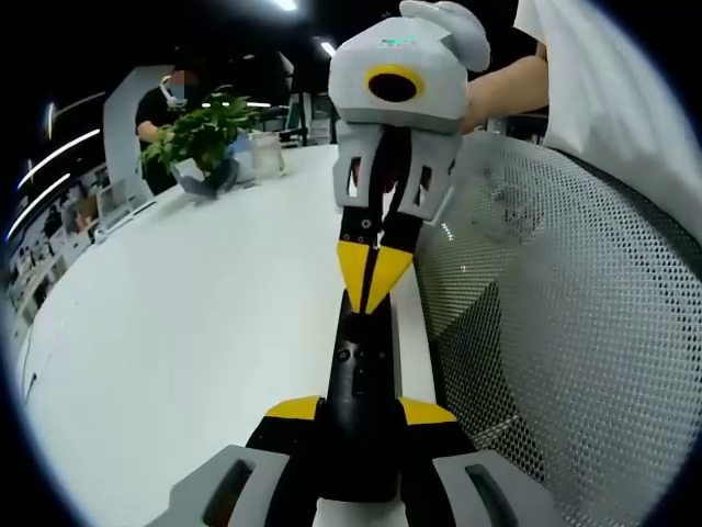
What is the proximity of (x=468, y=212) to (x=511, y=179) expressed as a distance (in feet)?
0.194

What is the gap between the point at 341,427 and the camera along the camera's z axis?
0.309 feet

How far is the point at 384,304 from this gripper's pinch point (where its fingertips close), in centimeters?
5.8

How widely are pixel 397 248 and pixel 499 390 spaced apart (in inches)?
4.80

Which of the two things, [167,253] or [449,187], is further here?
[167,253]

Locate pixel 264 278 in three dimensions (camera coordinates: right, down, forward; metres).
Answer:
(-0.099, -0.006, 0.220)

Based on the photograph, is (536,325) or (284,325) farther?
(284,325)

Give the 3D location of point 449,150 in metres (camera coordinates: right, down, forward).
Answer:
(0.054, -0.084, 0.121)

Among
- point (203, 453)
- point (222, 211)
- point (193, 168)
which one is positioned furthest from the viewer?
point (193, 168)

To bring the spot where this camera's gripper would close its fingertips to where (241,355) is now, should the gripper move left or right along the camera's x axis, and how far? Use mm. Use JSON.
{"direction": "left", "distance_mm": 87}

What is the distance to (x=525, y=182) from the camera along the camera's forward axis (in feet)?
0.491

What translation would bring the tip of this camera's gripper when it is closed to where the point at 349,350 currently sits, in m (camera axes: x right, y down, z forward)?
(-0.006, -0.010, 0.014)

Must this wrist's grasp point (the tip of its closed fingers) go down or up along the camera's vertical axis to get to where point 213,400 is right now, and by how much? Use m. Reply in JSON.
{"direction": "down", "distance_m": 0.027}

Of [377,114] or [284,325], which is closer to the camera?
[377,114]

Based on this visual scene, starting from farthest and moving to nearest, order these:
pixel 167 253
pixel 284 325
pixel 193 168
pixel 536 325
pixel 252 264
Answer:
pixel 193 168
pixel 167 253
pixel 252 264
pixel 284 325
pixel 536 325

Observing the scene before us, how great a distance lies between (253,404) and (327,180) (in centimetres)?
51.4

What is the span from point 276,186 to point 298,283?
0.404 metres

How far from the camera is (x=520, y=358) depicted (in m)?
0.127

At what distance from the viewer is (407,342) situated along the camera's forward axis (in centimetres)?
16.1

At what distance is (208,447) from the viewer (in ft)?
0.301

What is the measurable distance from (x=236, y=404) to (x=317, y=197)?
0.386 metres

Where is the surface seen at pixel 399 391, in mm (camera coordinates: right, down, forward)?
(23, 66, 131)

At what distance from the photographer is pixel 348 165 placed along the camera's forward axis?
5.35 inches

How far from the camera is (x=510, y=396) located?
12.1cm

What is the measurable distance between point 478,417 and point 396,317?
0.102 metres

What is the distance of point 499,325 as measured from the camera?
0.150 meters

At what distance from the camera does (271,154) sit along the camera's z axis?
536 mm
